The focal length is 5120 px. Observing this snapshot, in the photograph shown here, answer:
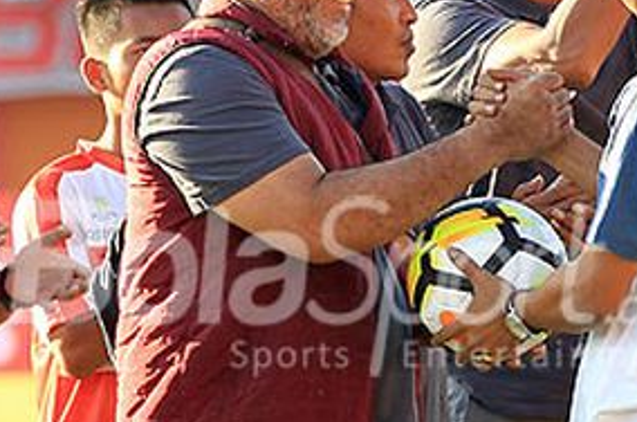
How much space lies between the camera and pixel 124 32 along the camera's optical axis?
14.4m

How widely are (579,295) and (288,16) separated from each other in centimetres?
90

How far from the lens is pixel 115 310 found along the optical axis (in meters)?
12.2

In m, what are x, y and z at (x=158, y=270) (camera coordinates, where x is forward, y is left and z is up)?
(10.88, 0.34, -0.13)

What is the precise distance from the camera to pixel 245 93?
10.7 metres

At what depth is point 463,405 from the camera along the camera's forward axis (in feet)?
45.4

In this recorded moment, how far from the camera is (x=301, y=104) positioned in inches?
435

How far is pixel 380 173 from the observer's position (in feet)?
35.1

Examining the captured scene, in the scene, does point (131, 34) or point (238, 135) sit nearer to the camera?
point (238, 135)

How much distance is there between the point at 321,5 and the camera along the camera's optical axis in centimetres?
1126

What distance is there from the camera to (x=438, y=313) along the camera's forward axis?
11520mm

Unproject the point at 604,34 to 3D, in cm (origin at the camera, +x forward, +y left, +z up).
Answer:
(1279, -71, 44)

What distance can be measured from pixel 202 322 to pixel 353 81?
1.33 metres

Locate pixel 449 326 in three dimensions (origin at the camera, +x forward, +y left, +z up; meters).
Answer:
(11.51, -0.30, -0.26)

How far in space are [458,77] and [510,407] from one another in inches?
35.2

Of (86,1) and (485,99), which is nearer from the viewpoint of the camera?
(485,99)

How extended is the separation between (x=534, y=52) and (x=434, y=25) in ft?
3.34

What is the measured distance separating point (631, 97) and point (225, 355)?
44.7 inches

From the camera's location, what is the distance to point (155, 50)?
11.1 meters

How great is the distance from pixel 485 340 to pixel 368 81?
89 centimetres

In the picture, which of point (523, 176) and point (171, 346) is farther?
point (523, 176)
